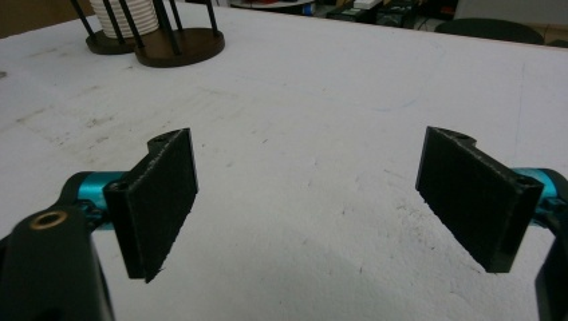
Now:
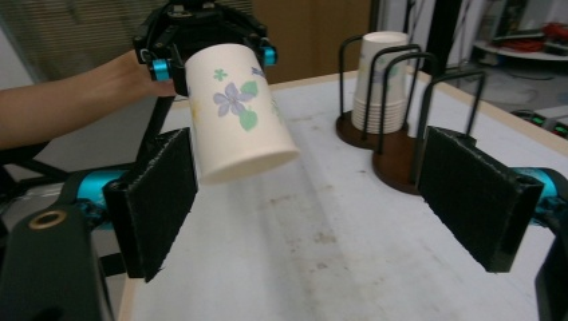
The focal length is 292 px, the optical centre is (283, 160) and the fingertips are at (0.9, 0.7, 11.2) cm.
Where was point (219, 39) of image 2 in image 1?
out of view
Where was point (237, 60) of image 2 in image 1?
out of view
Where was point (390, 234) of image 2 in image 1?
[170, 94]
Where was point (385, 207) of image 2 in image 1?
[160, 81]
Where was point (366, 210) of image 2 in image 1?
[141, 89]
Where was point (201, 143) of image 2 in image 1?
out of view
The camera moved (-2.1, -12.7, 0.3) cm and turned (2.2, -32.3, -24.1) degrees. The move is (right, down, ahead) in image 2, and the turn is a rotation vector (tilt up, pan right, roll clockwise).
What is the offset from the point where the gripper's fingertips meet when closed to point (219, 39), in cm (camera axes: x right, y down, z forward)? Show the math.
In image 1: out of view, so can't triangulate
Depth ≈ 26.1 cm
Right of the camera = (x − centre x) × depth ÷ focal length = (219 − 283) × 26.1 ÷ 292 = -5.7 cm
Down from the camera = (y − centre y) × depth ÷ focal length = (39 − 160) × 26.1 ÷ 292 = -10.8 cm
From the fingertips = (right, down, depth) − fingertips = (-5.7, -10.8, 26.1) − (0.9, 0.7, 11.2) = (-6.6, -11.5, 14.9) cm
Between the fingers? no
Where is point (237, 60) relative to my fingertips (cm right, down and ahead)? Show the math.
In image 1: out of view, so can't triangulate
Depth ≈ 18.0 cm
Right of the camera = (x − centre x) × depth ÷ focal length = (237 − 283) × 18.0 ÷ 292 = -2.8 cm
Down from the camera = (y − centre y) × depth ÷ focal length = (60 − 160) × 18.0 ÷ 292 = -6.2 cm
From the fingertips = (right, down, depth) − fingertips = (-2.8, -6.2, 18.0) − (0.9, 0.7, 11.2) = (-3.7, -6.9, 6.8) cm
Between the fingers? no
